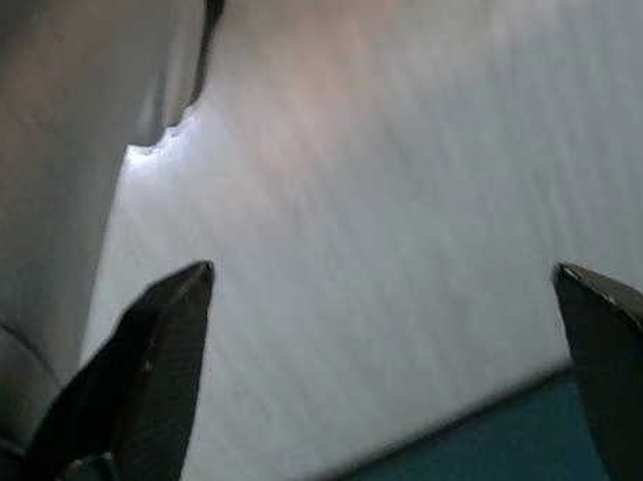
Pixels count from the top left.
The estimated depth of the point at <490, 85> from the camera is 63 centimeters.
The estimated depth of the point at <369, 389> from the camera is 79 centimeters.
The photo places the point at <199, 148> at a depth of 61 centimeters.
